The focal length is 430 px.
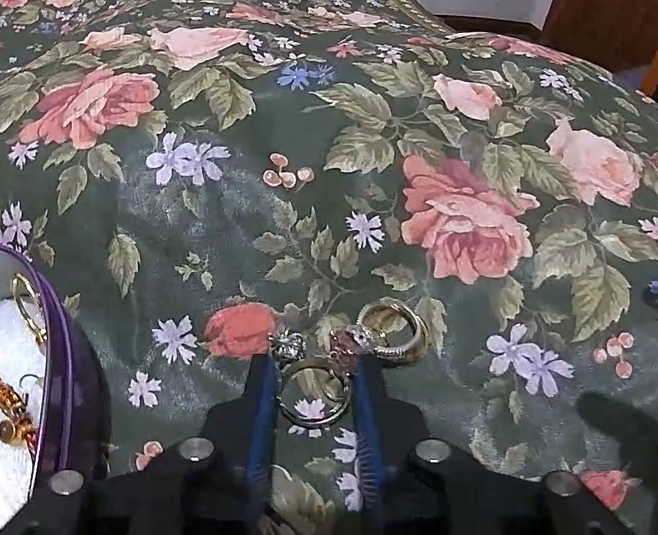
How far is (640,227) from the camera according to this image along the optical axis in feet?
0.447

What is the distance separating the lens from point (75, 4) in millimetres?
388

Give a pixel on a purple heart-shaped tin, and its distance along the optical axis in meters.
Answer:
(75, 362), 0.095 meters

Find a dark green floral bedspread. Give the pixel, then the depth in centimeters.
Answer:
(245, 201), 14.0 centimeters

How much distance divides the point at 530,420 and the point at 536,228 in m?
0.072

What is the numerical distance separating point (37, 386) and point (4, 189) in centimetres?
8.8

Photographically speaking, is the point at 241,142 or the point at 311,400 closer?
the point at 311,400

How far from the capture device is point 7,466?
72 mm

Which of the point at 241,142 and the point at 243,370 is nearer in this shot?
the point at 243,370

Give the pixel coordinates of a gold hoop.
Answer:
(25, 295)

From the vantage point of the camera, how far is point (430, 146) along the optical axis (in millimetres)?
166

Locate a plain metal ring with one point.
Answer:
(313, 398)

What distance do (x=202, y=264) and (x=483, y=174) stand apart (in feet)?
0.371

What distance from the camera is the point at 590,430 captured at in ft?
0.350

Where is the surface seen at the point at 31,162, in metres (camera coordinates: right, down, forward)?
(-0.112, -0.039, 0.130)

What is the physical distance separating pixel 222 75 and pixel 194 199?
0.068 m

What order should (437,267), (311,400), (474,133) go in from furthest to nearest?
(474,133), (437,267), (311,400)

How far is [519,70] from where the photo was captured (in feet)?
0.645

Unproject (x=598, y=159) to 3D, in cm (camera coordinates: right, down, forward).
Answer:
(11.7, -4.6, 15.6)

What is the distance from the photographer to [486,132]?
171mm

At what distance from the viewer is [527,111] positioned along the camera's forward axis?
17.8 centimetres
